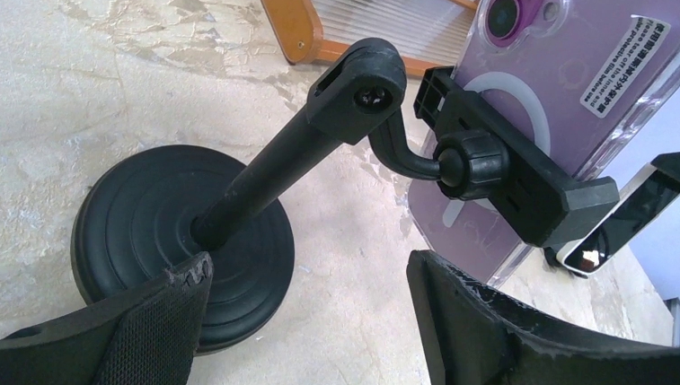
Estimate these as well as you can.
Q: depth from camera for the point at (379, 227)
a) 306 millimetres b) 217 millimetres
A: a
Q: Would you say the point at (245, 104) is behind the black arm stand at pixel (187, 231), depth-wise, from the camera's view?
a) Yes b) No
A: a
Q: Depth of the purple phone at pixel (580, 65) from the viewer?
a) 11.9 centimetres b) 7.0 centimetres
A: a
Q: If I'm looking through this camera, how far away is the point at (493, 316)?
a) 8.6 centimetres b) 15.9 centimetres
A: a
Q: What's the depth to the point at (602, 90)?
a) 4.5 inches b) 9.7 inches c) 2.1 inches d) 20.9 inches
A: a
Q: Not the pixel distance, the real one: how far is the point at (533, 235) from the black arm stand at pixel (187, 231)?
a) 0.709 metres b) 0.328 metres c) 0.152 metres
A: c
